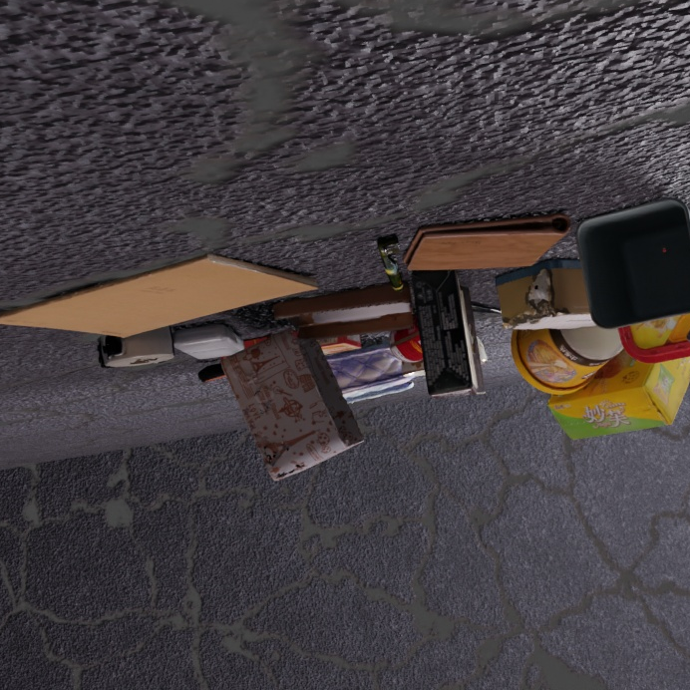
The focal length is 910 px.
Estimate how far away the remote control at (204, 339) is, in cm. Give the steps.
Edges: (174, 348), (240, 337)
Actual span parallel to the image plane ≈ 7.1 cm
Span in pixels = sqrt((240 - 174)^2 + (348 - 337)^2) = 67 px
Depth = focal length * actual span / span in pixels = 910 * 7.1 / 67 = 96.4 cm
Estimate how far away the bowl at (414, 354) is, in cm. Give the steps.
Edges: (391, 345), (488, 359)
Actual span parallel to the image plane ≈ 12.7 cm
Span in pixels = sqrt((488 - 391)^2 + (359 - 345)^2) = 98 px
Depth = focal length * actual span / span in pixels = 910 * 12.7 / 98 = 117.9 cm
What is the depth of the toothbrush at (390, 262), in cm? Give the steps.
Edges: (387, 234), (396, 290)
Actual span parallel to the image plane ≈ 4.7 cm
Span in pixels = sqrt((396 - 387)^2 + (290 - 234)^2) = 57 px
Depth = focal length * actual span / span in pixels = 910 * 4.7 / 57 = 75.0 cm
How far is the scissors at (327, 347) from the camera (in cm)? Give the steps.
Edges: (199, 370), (359, 336)
Actual span parallel to the image plane ≈ 21.6 cm
Span in pixels = sqrt((359 - 199)^2 + (370 - 336)^2) = 164 px
Depth = focal length * actual span / span in pixels = 910 * 21.6 / 164 = 119.9 cm
